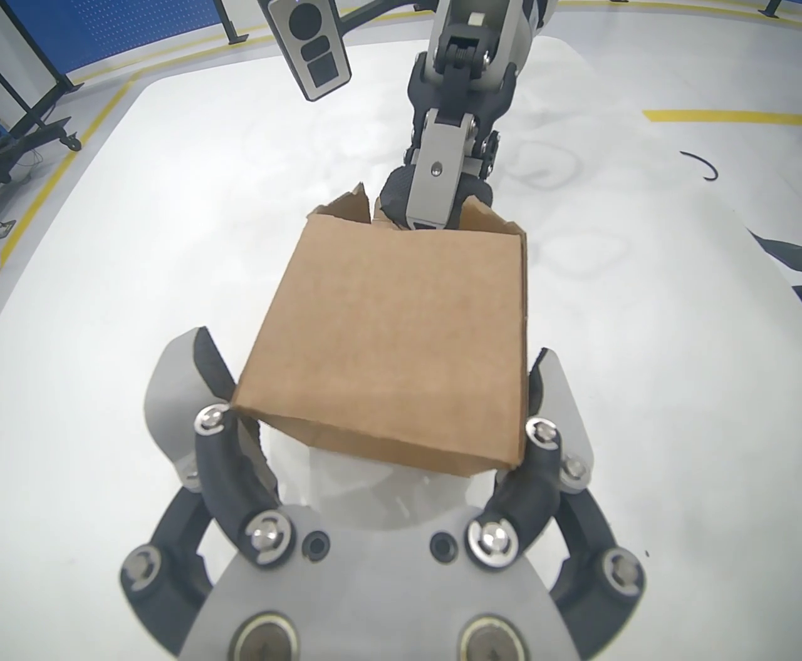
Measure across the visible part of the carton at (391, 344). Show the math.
Physical size ≈ 8.4 cm
Edge pixels: (259, 330), (525, 359)
Size in pixels = √((525 - 259)² + (359 - 330)²) = 268 px
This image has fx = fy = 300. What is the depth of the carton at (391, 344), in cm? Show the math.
Depth = focal length · physical size / size in pixels = 300 · 8.4 / 268 = 9.4 cm
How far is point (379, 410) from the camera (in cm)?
8.2
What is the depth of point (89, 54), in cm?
207.0
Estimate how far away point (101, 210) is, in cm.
26.5
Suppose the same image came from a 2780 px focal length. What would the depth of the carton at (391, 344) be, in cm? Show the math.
Depth = focal length · physical size / size in pixels = 2780 · 8.4 / 268 = 87.1 cm
